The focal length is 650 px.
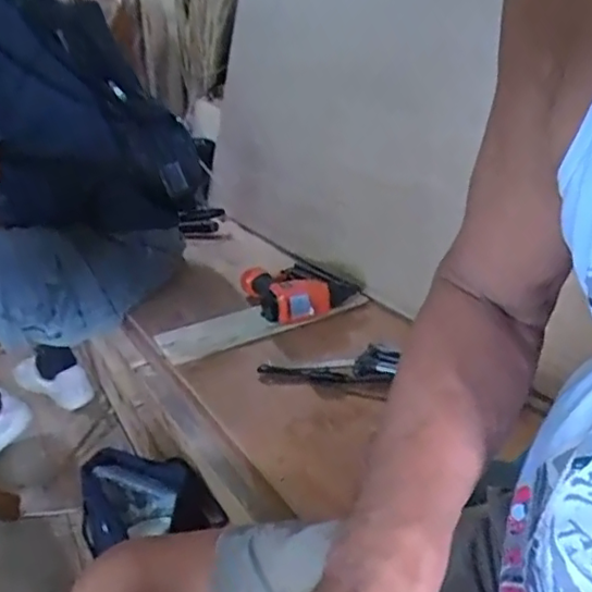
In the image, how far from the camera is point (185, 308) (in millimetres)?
1190

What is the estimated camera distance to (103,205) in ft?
3.318

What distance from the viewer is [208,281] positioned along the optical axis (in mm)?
1213

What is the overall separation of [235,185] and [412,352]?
3.398 ft

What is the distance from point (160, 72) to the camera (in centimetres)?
189.8

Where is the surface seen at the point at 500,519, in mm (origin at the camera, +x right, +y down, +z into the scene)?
(146, 160, 463)

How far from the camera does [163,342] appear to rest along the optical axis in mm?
982

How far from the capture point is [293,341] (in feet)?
3.231

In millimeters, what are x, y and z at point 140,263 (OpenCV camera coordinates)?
(-262, -54, 1094)

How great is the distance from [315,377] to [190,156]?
2.196ft

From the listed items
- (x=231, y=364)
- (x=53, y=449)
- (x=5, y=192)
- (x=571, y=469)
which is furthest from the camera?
(x=53, y=449)

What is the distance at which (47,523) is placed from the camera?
3.468ft

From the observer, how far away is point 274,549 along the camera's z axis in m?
0.505

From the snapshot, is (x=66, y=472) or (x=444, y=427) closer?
(x=444, y=427)

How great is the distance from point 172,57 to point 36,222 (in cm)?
109.3

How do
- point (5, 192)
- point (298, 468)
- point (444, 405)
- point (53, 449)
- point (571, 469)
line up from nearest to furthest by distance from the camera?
point (571, 469)
point (444, 405)
point (298, 468)
point (5, 192)
point (53, 449)

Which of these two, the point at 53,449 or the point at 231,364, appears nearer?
the point at 231,364

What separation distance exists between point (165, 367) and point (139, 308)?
0.212 metres

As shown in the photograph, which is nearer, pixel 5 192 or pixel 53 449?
pixel 5 192

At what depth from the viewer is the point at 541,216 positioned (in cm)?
33.5

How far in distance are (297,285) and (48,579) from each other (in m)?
0.598

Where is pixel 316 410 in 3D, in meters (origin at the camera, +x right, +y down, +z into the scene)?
(0.025, 0.145, 0.819)

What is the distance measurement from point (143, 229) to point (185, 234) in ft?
0.430
